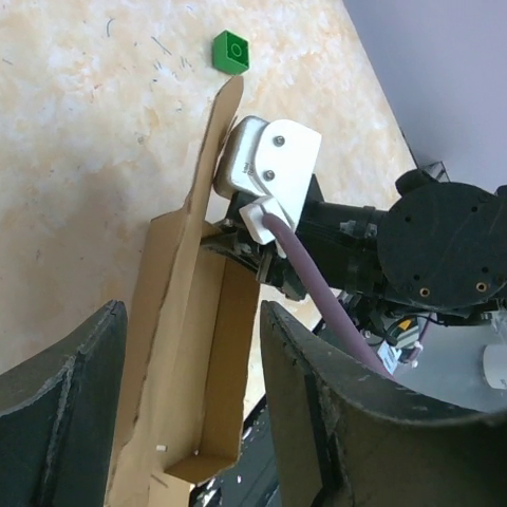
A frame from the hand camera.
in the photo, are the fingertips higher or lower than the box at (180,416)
higher
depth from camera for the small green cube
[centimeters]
45.8cm
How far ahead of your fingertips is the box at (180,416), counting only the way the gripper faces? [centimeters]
4.9cm
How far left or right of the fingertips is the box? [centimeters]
0.9cm left
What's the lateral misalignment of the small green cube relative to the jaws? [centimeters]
3.7cm right
